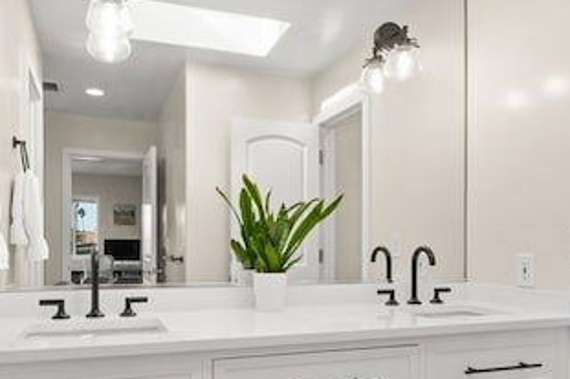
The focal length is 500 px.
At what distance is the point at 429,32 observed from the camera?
92.8 inches

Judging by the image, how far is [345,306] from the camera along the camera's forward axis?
199 cm

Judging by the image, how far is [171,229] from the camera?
188cm

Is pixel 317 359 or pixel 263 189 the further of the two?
pixel 263 189

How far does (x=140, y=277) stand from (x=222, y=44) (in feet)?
3.17

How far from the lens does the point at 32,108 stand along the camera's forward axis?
1799 millimetres

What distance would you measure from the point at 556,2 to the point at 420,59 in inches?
22.8

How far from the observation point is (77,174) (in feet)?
5.96

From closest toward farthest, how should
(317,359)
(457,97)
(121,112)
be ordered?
(317,359) < (121,112) < (457,97)

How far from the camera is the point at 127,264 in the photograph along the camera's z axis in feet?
5.91

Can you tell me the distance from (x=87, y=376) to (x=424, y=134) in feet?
5.72

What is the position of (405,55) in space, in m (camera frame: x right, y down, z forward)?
(0.53, -0.58, 2.31)

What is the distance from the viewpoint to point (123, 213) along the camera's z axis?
72.6 inches

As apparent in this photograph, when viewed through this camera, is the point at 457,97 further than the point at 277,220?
Yes

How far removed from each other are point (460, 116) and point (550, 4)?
21.7 inches

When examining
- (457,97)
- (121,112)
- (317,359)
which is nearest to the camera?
(317,359)

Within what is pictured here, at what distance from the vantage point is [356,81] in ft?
7.38

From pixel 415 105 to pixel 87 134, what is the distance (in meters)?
1.40

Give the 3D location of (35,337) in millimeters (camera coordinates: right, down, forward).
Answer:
(-658, 394, 1277)

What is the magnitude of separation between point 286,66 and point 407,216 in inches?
32.6

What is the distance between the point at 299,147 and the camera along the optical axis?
2096 millimetres

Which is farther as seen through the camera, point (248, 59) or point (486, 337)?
point (248, 59)

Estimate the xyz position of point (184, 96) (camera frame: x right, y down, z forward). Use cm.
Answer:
(-39, -35, 197)
